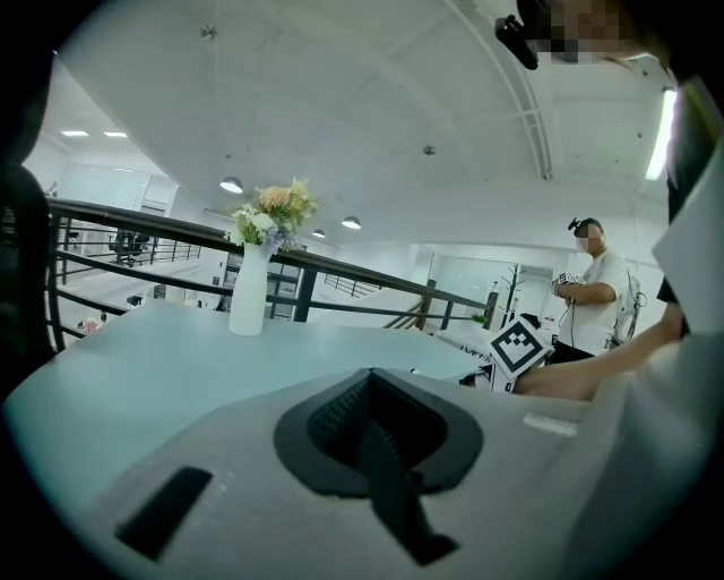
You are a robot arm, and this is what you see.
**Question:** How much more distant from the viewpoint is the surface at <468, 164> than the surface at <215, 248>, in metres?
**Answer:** Just about 1.99 m.

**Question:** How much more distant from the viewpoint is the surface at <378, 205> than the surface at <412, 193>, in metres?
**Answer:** Just about 0.76 m.

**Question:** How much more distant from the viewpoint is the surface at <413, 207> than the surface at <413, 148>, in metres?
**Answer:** Just about 1.51 m.

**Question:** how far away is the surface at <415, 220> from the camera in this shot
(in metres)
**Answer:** Somewhere near 4.02 m.

